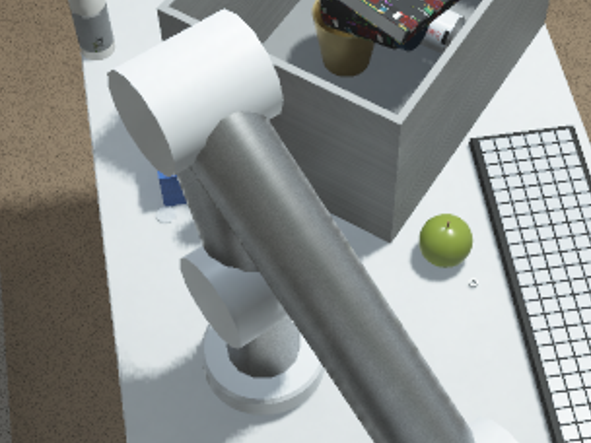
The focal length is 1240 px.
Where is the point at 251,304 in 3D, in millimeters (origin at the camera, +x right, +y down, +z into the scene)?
(-40, 76, 1141)

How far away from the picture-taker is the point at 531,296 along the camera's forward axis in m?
1.364

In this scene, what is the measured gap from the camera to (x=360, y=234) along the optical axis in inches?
56.51

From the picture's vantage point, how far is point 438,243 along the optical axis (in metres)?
1.366

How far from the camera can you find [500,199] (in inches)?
56.62

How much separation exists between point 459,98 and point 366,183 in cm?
15.1

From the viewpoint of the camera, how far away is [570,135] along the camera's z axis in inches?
58.61

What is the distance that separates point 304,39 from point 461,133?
254 mm

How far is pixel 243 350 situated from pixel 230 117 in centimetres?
31.1

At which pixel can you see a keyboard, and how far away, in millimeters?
[572, 302], 1359 millimeters

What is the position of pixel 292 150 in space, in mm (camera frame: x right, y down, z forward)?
(-3, -80, 1397)

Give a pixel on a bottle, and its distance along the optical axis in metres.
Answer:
[90,12], 1.520 metres

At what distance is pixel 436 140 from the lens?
4.583ft

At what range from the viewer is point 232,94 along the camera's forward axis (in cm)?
102.4

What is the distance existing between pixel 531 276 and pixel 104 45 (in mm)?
610

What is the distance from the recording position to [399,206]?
1385 mm
